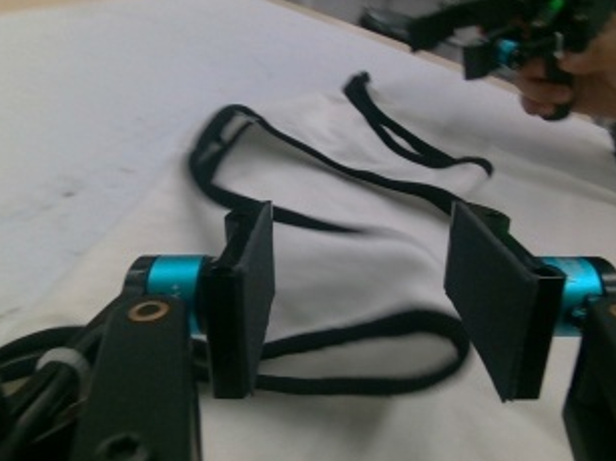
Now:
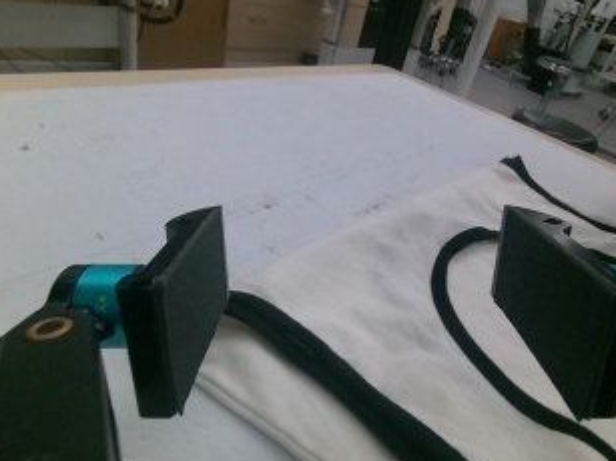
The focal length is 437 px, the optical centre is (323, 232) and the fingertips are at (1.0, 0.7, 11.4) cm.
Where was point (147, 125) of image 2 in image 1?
out of view
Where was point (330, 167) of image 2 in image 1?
[149, 122]
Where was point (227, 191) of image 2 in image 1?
[7, 184]
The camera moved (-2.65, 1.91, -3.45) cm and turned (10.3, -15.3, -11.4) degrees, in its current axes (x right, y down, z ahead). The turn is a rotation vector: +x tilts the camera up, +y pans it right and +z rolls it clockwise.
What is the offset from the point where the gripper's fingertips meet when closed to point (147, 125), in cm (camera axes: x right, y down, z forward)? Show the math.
Match in image 1: out of view, so can't triangulate
Estimated depth: about 32.2 cm
Right of the camera = (x - centre x) * depth / focal length = (147 - 323) * 32.2 / 437 = -13.0 cm
Down from the camera = (y - centre y) * depth / focal length = (125 - 232) * 32.2 / 437 = -7.9 cm
Offset = (right, down, depth) - fingertips = (-13.0, -7.9, 32.2) - (1.0, 0.7, 11.4) = (-14.0, -8.6, 20.8) cm
Is that point where the fingertips would close? no
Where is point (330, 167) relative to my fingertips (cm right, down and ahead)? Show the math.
Match in image 1: (149, 122)
Lens distortion: small
Corrected for the turn = (149, 122) rotated by (-10.3, 15.3, 11.4) degrees = (292, 189)
Disparity in x = 292 - 330 = -38 px
Pixels from centre = 292 - 323 = -31 px
Depth = (focal length * move right - pixels from centre * move ahead) / disparity = (437 * (-2.65) - (-31) * (-3.45)) / (-38) = (-1158.05 - 106.95) / (-38) = -1265 / (-38) = 33.3 cm
Right of the camera = (x - centre x) * depth / focal length = (330 - 323) * 33.3 / 437 = 0.5 cm
Down from the camera = (y - centre y) * depth / focal length = (167 - 232) * 33.3 / 437 = -5.0 cm
Offset = (right, down, depth) - fingertips = (0.5, -5.0, 33.3) - (1.0, 0.7, 11.4) = (-0.5, -5.7, 21.9) cm
Is that point where the fingertips would close? no
